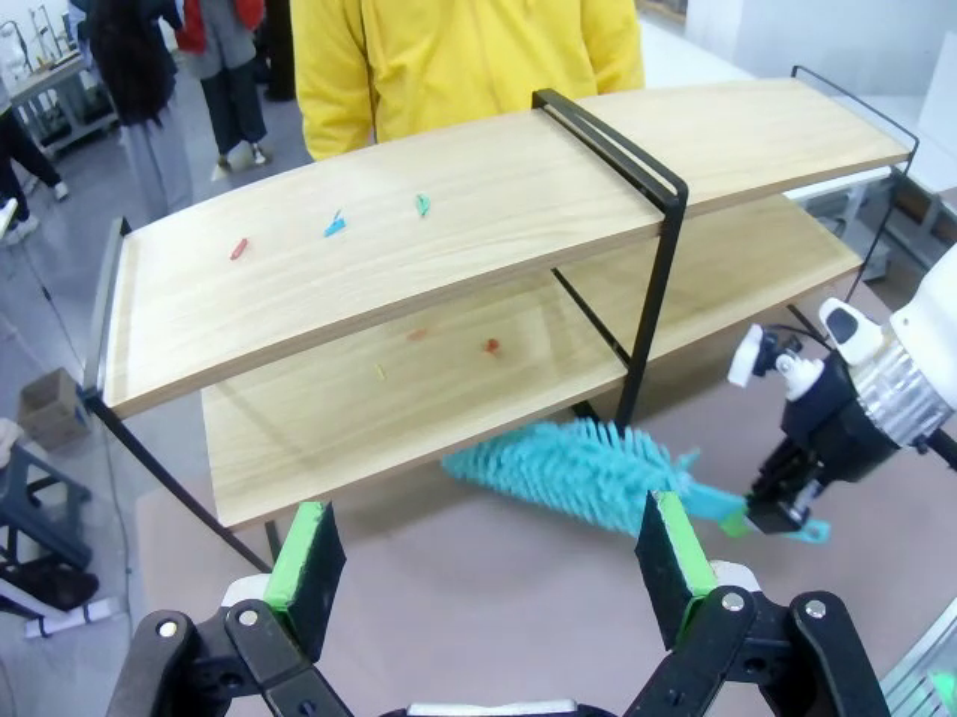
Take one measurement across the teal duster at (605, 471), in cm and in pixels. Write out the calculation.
Actual size ≈ 8.8 cm
Opposite edges: (589, 521), (618, 433)
Size in pixels = √((618 − 589)² + (521 − 433)²) = 93 px
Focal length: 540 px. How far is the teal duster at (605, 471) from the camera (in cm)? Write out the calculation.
Depth = focal length × actual size / size in pixels = 540 × 8.8 / 93 = 51.1 cm
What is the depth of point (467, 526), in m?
0.581
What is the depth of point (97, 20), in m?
1.373
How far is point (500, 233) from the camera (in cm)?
35.6
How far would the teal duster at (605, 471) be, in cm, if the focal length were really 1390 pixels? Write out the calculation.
Depth = focal length × actual size / size in pixels = 1390 × 8.8 / 93 = 131.5 cm
